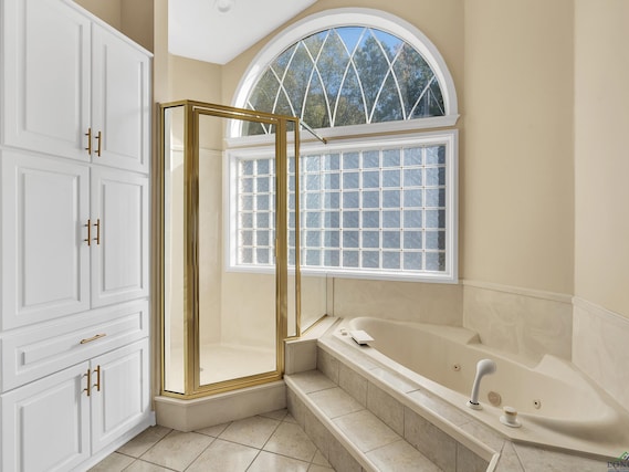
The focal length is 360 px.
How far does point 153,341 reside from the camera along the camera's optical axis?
2.12 meters

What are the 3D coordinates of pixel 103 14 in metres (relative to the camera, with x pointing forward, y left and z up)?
(2.09, 1.25, 1.31)

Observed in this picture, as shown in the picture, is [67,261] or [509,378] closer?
[67,261]

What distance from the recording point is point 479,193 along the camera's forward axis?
261 cm

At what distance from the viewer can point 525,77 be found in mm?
2245

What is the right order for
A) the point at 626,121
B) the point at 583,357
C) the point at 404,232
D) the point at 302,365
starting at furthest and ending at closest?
1. the point at 404,232
2. the point at 302,365
3. the point at 583,357
4. the point at 626,121

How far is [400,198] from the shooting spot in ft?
9.92

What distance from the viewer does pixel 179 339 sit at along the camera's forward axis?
6.89ft

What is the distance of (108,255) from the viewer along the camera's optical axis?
5.89 feet

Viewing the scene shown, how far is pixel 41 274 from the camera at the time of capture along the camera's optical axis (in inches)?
57.1

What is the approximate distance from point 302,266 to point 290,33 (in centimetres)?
209

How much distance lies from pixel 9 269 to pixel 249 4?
2.51 meters

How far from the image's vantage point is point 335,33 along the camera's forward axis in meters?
3.17

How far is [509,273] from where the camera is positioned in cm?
239

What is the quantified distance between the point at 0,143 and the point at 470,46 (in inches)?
112

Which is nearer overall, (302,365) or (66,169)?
(66,169)

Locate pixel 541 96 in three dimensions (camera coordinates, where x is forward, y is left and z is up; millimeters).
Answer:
(2168, -1346, 829)

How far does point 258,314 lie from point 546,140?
6.80 ft

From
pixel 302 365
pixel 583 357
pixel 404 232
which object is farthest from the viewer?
pixel 404 232

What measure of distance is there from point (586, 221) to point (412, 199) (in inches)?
50.0

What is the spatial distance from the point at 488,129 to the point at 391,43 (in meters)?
1.13

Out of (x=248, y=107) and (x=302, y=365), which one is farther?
(x=248, y=107)

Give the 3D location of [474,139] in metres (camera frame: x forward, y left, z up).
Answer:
(2.64, -1.16, 0.70)
